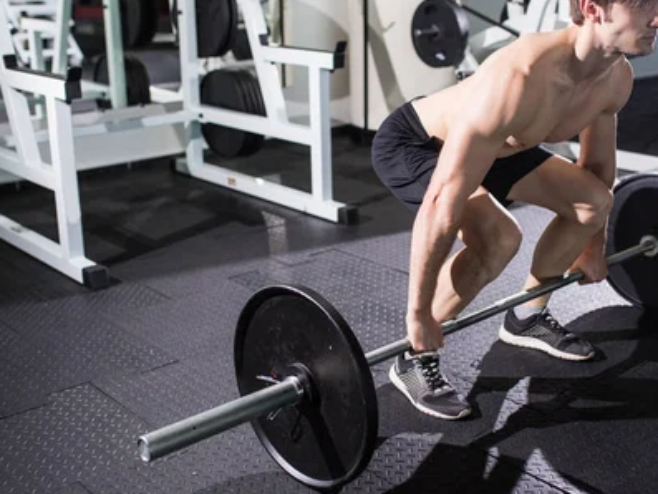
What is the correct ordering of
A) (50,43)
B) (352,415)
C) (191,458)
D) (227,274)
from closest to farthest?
(352,415) < (191,458) < (227,274) < (50,43)

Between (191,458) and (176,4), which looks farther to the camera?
(176,4)

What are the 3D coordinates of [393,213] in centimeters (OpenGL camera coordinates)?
(28, 15, -373)

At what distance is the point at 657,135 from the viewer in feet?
16.3

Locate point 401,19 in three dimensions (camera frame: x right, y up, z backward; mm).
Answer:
(389, 1215, -4618)

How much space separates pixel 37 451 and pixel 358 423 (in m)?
0.80

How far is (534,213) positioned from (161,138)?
6.42 feet

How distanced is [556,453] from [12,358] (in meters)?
1.46

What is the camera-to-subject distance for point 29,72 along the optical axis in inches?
120

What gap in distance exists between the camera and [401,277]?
297cm

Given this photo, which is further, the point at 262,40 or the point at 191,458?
the point at 262,40

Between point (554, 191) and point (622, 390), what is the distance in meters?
0.53

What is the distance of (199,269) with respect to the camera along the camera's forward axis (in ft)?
10.1

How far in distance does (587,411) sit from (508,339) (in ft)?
1.31

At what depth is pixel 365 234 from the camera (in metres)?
3.45

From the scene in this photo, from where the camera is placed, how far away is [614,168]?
214 cm

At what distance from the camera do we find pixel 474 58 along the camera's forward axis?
172 inches

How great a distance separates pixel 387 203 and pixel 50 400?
203cm

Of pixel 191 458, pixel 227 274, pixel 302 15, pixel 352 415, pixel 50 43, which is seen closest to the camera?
pixel 352 415

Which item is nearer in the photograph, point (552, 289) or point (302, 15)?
point (552, 289)

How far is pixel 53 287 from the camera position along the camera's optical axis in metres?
2.95

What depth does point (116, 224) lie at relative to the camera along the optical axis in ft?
11.9

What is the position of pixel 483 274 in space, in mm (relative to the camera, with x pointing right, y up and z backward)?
(355, -63, -2007)
